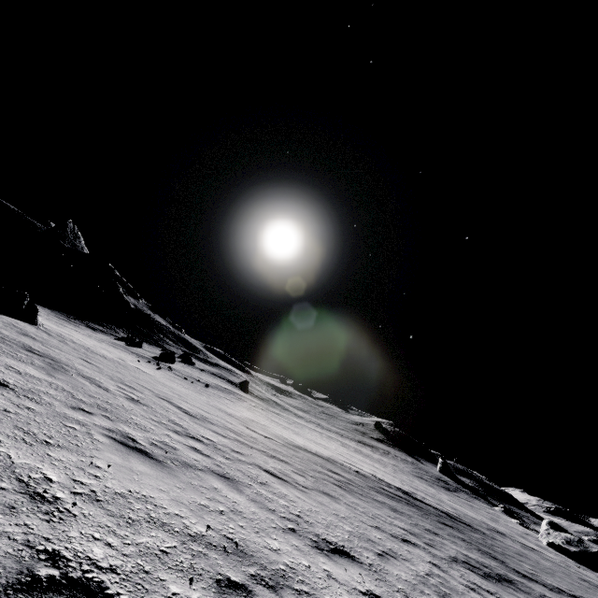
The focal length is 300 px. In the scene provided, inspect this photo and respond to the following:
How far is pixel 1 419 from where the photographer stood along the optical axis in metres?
3.36

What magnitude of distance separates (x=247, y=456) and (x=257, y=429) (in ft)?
23.8

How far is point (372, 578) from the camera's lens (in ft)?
13.7

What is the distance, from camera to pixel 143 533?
103 inches

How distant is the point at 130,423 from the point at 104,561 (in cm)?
415

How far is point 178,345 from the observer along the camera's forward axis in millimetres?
62594

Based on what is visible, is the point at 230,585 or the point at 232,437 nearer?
the point at 230,585

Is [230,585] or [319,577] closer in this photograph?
[230,585]

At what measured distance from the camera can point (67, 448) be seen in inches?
136

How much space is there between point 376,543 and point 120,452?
520 cm

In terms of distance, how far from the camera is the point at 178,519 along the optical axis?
314cm

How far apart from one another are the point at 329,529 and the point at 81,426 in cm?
450

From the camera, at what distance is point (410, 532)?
8758 mm

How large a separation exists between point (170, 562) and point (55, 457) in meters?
1.74

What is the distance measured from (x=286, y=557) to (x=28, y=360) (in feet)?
22.6

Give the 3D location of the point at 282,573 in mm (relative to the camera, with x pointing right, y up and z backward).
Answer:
(-171, -2873, -3133)

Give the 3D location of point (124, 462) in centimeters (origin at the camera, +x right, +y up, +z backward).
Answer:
(-227, -212, -390)

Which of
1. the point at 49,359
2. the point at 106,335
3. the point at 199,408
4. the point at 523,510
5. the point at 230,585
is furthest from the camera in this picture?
the point at 523,510

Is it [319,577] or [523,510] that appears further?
[523,510]

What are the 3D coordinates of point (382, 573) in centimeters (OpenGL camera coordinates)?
(128, -420, -457)

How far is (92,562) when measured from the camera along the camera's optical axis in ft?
6.63

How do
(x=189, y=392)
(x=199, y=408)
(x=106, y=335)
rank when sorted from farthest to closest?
(x=106, y=335) > (x=189, y=392) > (x=199, y=408)

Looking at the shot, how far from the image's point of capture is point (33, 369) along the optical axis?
6.09 metres
